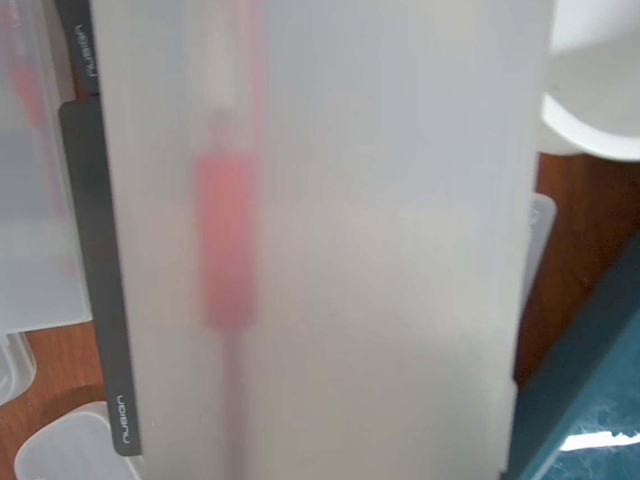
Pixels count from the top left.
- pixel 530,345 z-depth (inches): 9
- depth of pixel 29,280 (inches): 9
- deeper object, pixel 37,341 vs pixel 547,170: pixel 37,341
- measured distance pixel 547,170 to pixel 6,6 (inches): 13
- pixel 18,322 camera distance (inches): 9
